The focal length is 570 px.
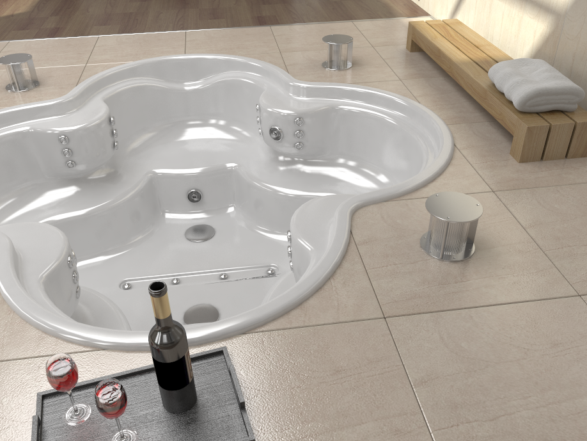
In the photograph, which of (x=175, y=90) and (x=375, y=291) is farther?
(x=175, y=90)

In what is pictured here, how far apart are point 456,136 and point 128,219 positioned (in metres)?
1.50

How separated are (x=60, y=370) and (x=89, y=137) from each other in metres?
1.61

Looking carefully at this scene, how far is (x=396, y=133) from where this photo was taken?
2.41 m

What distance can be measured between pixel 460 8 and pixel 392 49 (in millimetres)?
472

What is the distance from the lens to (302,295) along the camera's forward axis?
1407 millimetres

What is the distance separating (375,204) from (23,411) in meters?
1.11

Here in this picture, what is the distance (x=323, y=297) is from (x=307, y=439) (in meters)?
0.40

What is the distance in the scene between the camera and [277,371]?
48.4 inches

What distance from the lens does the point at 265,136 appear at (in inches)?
104

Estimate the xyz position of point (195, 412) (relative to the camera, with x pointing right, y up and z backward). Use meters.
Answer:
(-0.20, -0.38, -1.13)

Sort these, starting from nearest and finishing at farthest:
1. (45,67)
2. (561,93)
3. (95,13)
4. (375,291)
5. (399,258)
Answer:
1. (375,291)
2. (399,258)
3. (561,93)
4. (45,67)
5. (95,13)

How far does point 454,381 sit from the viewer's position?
3.94 ft

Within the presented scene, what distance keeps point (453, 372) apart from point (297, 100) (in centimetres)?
165

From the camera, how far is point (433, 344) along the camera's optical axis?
1.29m

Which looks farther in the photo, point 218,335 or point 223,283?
point 223,283

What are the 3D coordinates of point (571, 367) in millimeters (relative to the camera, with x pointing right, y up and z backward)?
(603, -317, -1230)

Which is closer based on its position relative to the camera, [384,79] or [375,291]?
[375,291]

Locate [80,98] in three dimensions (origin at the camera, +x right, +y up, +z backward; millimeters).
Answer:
(-959, 546, -2546)

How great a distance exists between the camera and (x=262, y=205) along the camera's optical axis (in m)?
2.70

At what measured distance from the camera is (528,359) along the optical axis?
4.10ft

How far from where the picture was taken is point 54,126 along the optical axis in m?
2.40

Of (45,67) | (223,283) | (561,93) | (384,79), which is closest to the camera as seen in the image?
(561,93)
